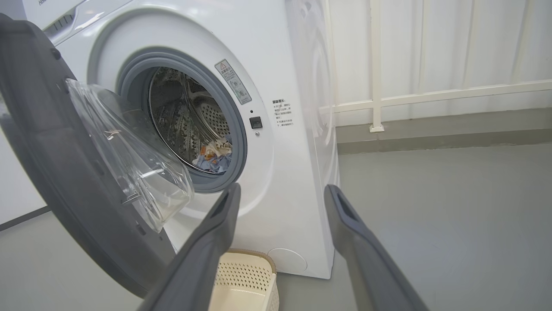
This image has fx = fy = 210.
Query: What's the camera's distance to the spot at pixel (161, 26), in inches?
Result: 14.1 in
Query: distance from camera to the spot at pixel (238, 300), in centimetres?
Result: 55.1 cm
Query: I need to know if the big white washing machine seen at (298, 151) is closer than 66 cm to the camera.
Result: yes
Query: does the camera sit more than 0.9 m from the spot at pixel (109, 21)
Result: no
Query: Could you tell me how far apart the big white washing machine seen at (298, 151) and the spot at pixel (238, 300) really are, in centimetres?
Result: 44.7 cm
